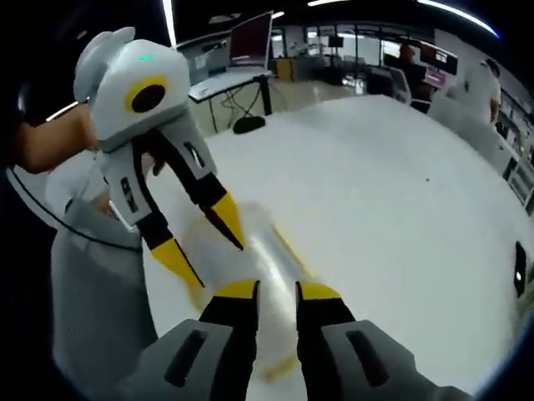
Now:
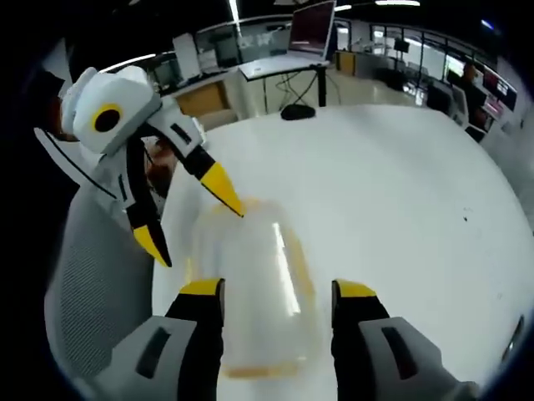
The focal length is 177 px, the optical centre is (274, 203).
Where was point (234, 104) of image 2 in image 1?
hidden
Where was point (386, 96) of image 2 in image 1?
[328, 92]
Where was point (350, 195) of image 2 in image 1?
[320, 187]
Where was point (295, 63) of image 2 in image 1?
[239, 78]
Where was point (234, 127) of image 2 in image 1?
hidden
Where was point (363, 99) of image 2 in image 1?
[307, 100]
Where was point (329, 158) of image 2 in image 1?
[291, 159]
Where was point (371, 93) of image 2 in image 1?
[313, 92]
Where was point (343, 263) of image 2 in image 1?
[334, 247]
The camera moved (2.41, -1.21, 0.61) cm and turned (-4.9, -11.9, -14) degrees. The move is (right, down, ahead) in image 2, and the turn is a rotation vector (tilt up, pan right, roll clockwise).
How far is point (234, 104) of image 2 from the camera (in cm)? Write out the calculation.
In image 1: hidden, so can't triangulate
Depth by eye ≈ 178.7 cm
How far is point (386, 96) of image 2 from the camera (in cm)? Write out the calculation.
In image 1: (328, 92)
Lens distortion: too large to triangulate
Depth by eye ≈ 240.1 cm
